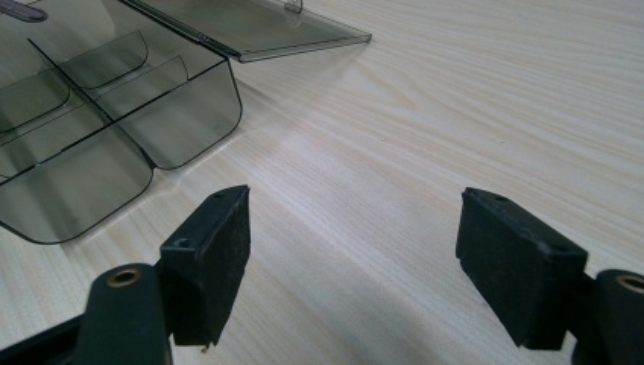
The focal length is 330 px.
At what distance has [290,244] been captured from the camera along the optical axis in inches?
5.96

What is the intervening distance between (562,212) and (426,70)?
12.5cm

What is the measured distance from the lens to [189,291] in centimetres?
6.5

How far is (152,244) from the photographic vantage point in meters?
0.157

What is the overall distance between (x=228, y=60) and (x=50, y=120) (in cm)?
14.4

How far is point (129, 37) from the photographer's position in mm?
287

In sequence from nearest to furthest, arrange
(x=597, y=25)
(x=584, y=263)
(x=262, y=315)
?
(x=584, y=263) → (x=262, y=315) → (x=597, y=25)

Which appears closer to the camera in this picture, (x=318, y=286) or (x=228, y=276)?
(x=228, y=276)

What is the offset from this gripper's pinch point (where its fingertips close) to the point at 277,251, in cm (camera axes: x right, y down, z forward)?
(-2.9, 2.5, 3.7)

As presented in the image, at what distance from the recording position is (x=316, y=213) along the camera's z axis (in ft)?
0.527

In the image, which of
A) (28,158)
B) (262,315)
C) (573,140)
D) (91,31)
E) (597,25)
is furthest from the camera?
(91,31)

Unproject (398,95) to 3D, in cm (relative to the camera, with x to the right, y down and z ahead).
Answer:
(5.0, -5.6, 21.3)

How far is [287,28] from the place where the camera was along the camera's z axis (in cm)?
27.9

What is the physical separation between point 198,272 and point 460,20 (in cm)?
28.6

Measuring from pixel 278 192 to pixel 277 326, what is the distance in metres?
0.066

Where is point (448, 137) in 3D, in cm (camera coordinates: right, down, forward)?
(7.2, -2.5, 18.6)

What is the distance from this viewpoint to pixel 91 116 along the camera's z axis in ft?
0.725

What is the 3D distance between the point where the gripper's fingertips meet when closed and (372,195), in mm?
55

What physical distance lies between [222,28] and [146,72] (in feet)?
0.259

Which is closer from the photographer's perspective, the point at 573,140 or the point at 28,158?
the point at 573,140

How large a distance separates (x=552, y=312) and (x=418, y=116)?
0.148 m

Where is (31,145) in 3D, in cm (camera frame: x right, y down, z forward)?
(-18.4, -2.3, 20.8)

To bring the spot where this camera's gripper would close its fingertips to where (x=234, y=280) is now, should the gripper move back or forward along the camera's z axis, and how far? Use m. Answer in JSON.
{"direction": "back", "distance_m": 0.028}

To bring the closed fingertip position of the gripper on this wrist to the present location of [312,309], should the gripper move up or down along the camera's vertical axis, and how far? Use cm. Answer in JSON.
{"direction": "down", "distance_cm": 4.5}

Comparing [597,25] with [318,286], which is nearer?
[318,286]

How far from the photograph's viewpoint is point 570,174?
164 millimetres

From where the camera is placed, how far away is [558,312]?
0.067 meters
